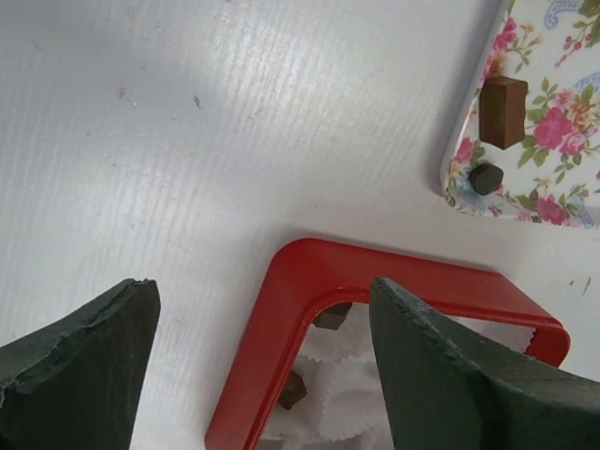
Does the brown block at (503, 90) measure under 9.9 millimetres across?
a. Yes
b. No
b
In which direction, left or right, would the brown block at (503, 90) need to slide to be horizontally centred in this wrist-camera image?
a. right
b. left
b
